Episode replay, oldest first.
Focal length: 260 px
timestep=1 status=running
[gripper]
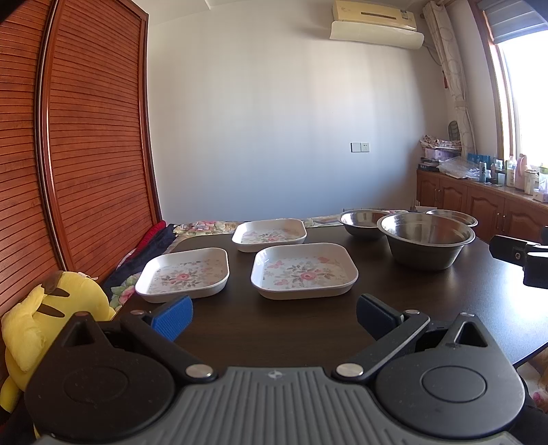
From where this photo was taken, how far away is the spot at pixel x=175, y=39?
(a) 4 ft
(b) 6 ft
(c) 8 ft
(b)
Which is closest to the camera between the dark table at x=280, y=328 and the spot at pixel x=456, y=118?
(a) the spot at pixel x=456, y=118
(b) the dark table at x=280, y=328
(b)
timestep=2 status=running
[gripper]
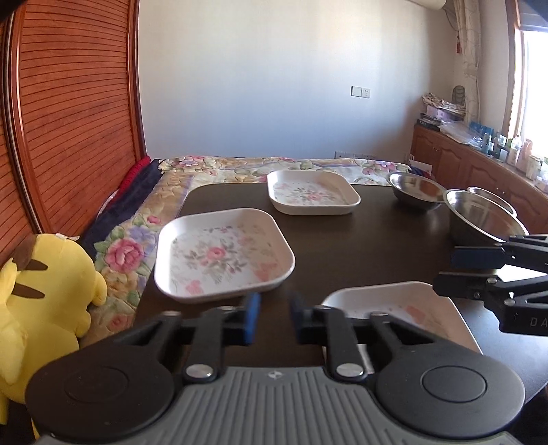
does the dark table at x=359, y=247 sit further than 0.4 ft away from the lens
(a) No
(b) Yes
(b)
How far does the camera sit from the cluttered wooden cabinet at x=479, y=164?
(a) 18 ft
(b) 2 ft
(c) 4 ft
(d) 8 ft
(c)
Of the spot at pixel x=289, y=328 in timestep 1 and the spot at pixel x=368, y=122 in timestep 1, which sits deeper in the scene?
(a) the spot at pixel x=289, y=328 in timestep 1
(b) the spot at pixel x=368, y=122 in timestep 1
(b)
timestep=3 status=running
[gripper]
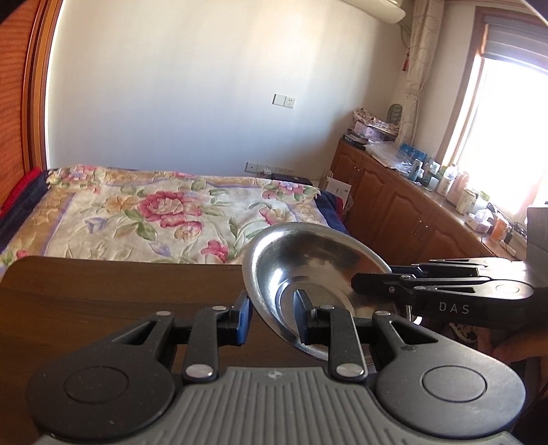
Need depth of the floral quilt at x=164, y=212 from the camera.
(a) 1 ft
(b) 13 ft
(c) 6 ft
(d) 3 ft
(d)
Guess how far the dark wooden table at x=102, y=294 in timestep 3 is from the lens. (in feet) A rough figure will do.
1 ft
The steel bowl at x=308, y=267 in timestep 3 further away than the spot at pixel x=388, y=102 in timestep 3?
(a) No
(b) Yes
(a)
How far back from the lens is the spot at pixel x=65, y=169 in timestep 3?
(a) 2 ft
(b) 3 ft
(b)
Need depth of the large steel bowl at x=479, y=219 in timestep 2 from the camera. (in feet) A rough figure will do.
1 ft
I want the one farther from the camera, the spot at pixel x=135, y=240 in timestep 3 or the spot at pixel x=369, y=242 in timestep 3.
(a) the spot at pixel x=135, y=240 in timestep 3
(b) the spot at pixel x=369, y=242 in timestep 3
(b)
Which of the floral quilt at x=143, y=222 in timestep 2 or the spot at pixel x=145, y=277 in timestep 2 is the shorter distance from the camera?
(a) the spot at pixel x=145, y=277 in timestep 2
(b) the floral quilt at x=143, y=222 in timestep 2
(a)
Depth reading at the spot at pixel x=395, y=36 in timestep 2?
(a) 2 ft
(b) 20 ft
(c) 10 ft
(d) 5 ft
(d)
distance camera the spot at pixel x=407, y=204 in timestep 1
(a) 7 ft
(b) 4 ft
(a)
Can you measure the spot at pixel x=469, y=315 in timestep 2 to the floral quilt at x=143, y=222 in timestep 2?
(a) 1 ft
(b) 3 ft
(b)
